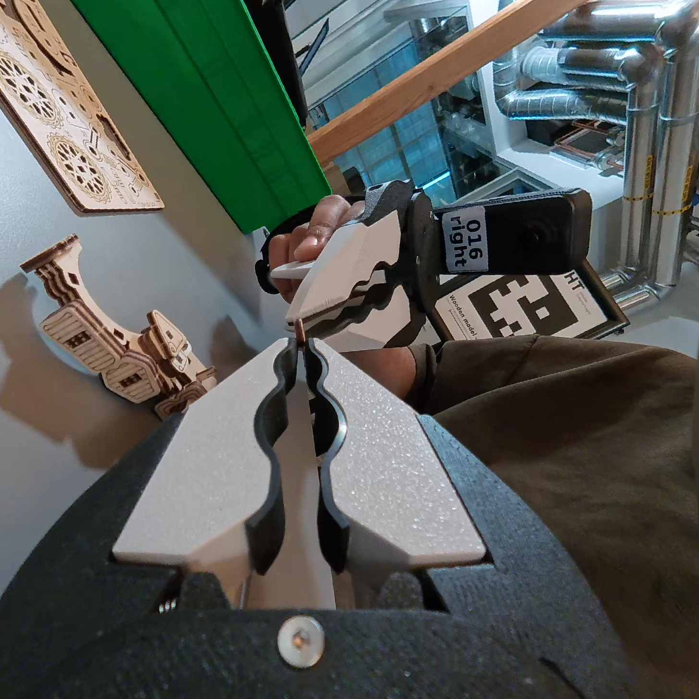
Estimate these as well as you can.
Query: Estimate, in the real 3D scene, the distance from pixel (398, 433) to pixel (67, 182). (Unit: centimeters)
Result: Roughly 18.2cm.
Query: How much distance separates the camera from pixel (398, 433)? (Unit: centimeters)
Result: 9.0cm from the camera.
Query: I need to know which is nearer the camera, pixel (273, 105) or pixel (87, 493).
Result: Pixel (87, 493), by the look of it.
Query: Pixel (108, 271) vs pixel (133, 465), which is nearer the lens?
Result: Pixel (133, 465) is nearer the lens.
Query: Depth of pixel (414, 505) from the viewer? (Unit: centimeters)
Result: Looks like 7.3cm.
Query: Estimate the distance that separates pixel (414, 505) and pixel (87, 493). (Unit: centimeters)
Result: ~6.2cm
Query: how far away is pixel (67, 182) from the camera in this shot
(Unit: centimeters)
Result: Somewhere near 16.6cm.
